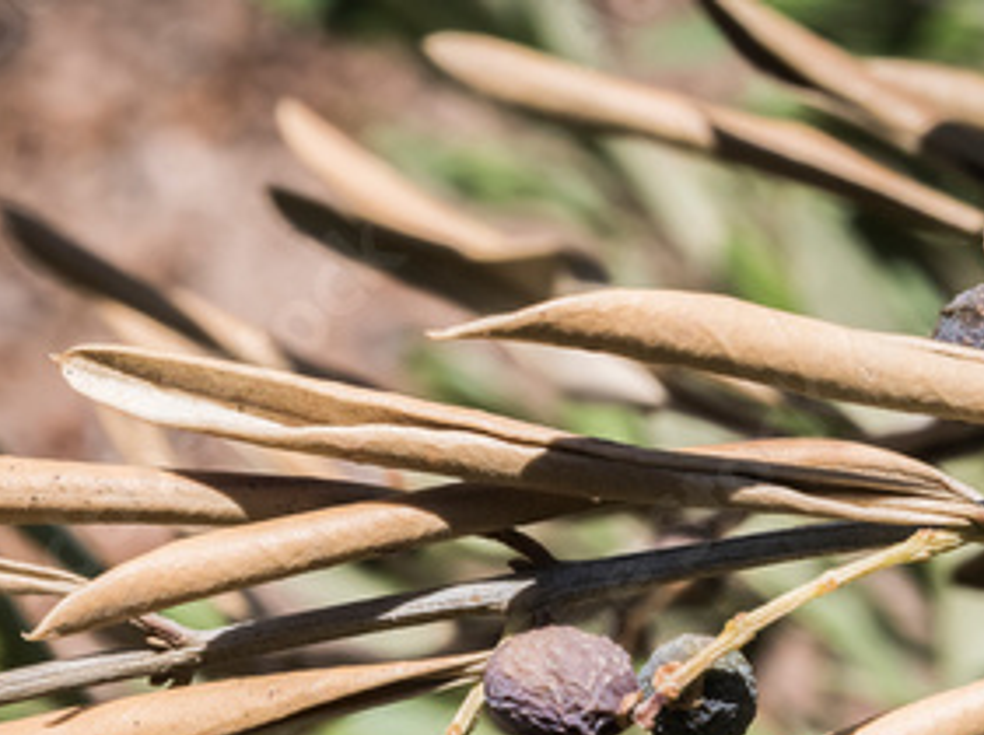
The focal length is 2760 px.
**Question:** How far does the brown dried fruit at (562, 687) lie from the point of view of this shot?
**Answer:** It's 18.7 centimetres away.

